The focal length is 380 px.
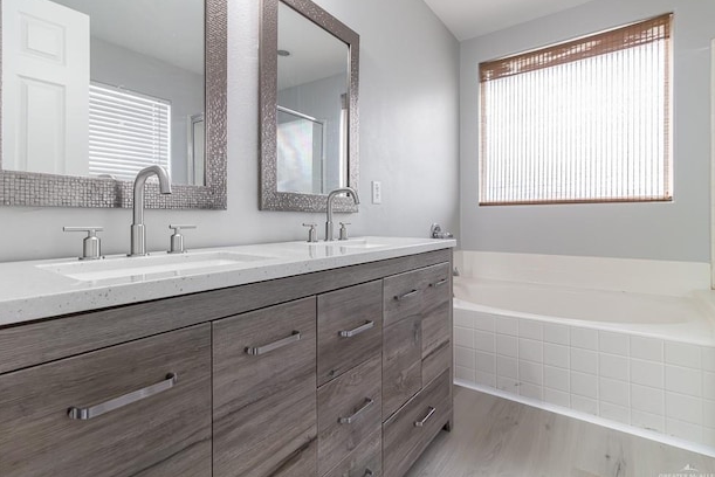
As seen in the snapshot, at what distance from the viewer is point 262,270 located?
0.75 metres

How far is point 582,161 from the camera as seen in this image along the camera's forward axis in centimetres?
268

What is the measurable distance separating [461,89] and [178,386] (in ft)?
10.3

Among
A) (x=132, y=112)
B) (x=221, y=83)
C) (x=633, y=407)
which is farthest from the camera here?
(x=633, y=407)

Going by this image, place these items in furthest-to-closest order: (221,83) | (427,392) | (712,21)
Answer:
(712,21) > (427,392) > (221,83)

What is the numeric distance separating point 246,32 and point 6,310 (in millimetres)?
1194

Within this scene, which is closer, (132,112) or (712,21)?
(132,112)

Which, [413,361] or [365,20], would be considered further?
[365,20]

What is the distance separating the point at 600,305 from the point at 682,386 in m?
0.90

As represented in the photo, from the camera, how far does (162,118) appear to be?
3.56 ft

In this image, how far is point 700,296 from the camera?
2.19 metres

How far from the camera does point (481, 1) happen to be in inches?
101

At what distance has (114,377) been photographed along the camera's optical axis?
1.73 feet

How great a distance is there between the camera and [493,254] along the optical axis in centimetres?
304

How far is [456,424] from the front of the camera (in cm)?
176

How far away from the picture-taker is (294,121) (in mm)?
1522

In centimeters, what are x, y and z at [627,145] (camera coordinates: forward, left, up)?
(251, -175, 60)

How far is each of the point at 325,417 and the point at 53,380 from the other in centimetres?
60

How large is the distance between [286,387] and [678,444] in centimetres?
177

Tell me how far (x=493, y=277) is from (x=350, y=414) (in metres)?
2.31

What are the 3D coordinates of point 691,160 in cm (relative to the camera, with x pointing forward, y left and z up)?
(230, -198, 46)

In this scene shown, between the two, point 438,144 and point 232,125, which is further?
point 438,144

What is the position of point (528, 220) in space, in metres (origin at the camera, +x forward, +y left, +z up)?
(2.88, -1.28, 0.14)
